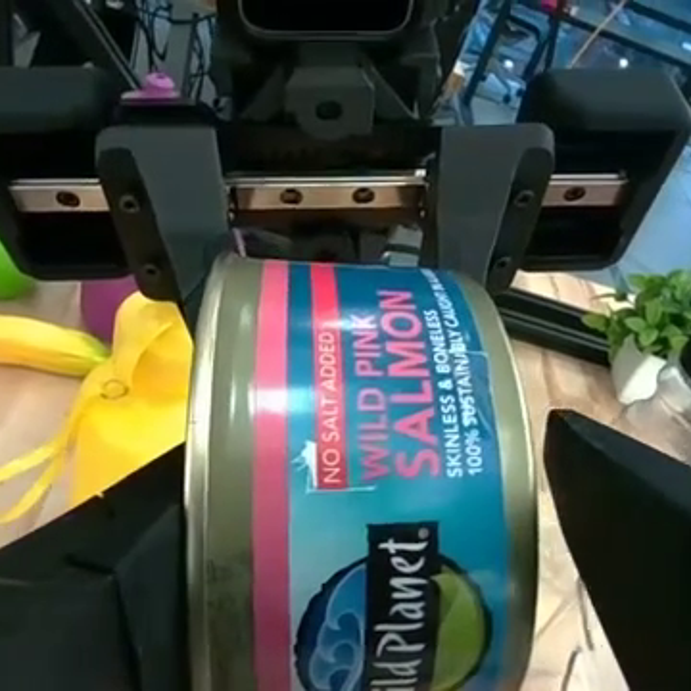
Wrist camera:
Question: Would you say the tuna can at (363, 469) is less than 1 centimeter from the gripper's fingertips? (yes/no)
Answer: no

